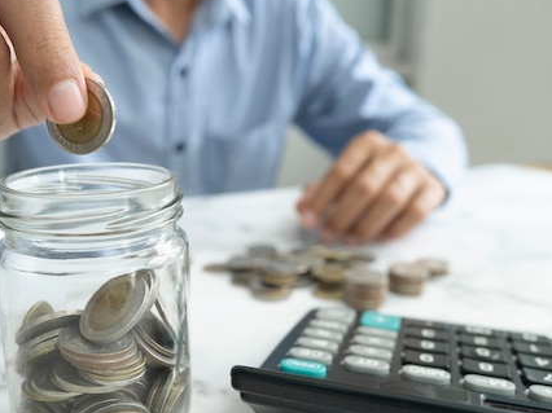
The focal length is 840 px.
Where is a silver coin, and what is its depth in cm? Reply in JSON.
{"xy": [93, 348], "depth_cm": 24.1}
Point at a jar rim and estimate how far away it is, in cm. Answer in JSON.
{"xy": [90, 174], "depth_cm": 29.0}
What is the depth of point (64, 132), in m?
0.293
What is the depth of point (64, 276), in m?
0.258
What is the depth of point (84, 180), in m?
0.290
